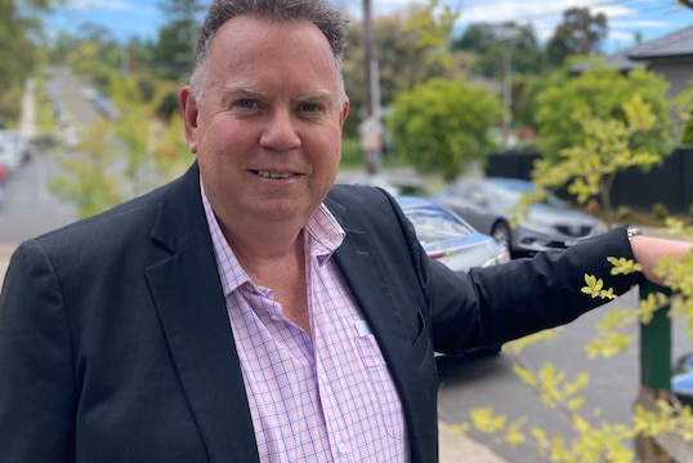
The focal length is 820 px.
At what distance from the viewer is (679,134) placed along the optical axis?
210 centimetres

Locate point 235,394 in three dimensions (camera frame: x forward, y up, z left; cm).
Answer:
(124, -24, 17)

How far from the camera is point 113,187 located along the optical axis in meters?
8.76

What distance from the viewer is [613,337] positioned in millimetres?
2058

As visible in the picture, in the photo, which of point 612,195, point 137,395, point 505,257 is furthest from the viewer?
point 612,195

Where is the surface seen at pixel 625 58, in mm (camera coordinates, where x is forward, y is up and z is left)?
(2342, 502, -810)

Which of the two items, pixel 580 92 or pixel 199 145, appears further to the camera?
pixel 580 92

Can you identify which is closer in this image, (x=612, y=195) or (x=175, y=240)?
(x=175, y=240)

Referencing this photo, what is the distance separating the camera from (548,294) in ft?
4.95

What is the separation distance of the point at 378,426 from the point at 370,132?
1371cm

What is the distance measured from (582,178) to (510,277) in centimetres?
94

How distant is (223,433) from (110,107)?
345 inches

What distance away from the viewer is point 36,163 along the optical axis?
34263 millimetres

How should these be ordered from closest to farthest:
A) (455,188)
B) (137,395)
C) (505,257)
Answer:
(137,395) → (505,257) → (455,188)

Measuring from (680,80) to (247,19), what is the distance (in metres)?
1.36

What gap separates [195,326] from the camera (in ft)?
4.17

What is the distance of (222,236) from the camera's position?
1376 mm

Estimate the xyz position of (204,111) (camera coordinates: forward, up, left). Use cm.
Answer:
(131, 19, 23)

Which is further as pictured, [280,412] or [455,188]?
[455,188]

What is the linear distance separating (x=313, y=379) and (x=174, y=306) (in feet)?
0.84

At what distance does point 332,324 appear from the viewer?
4.61 ft

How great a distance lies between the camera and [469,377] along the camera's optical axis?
208 centimetres

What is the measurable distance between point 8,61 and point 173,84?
4.75 metres
